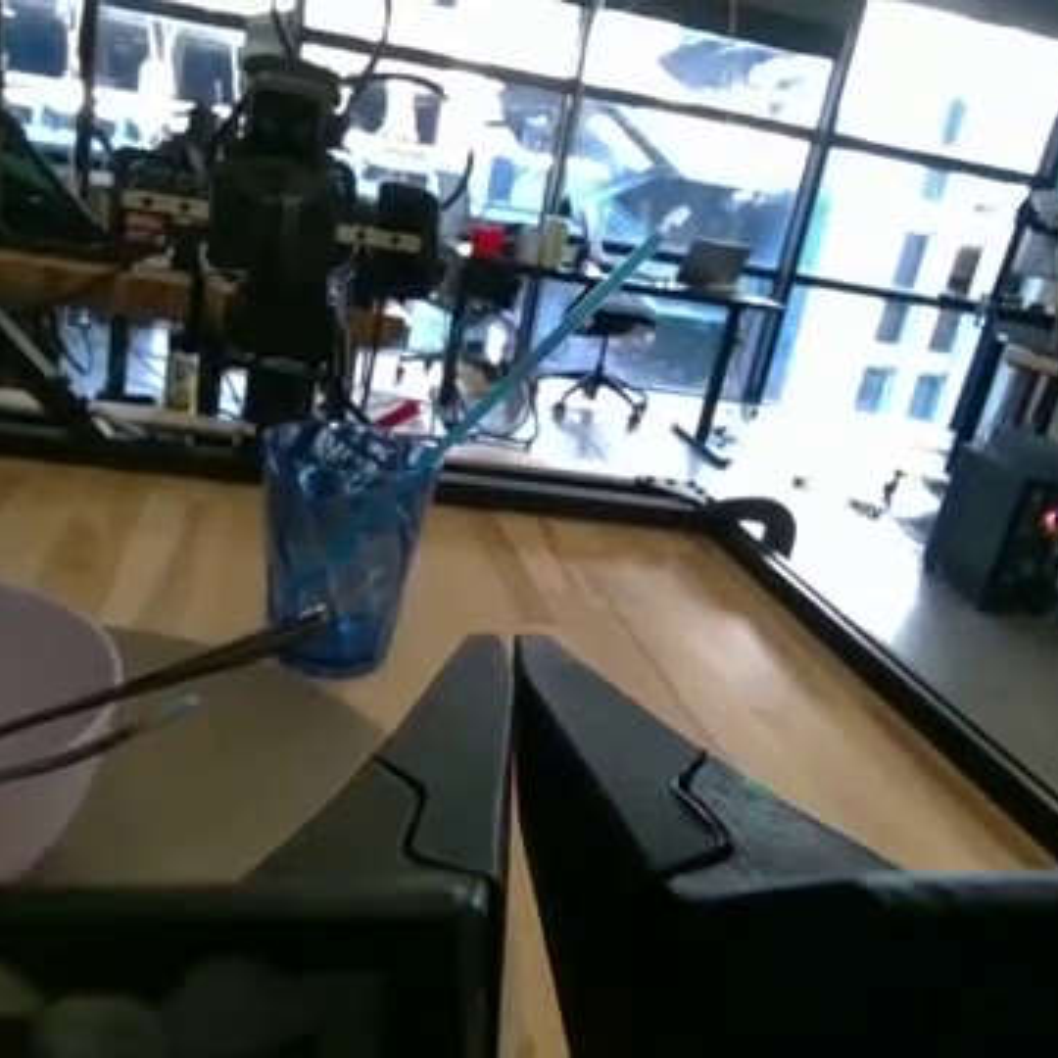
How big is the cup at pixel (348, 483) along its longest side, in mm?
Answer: 128 mm.
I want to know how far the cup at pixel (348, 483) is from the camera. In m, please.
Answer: 0.437 m.
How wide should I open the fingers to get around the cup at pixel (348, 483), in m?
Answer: 0.071 m.
